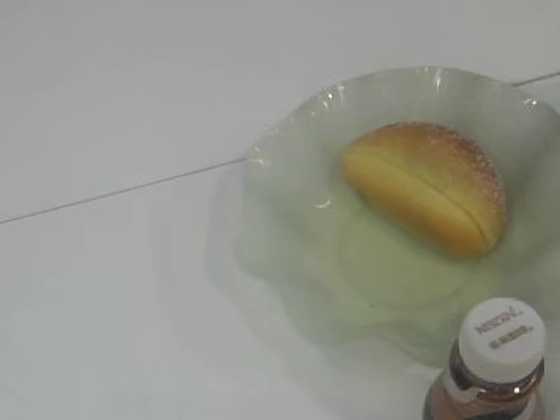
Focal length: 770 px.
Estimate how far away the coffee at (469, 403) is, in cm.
34.6
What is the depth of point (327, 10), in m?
0.64
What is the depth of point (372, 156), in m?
0.50
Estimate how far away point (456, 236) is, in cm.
47.1
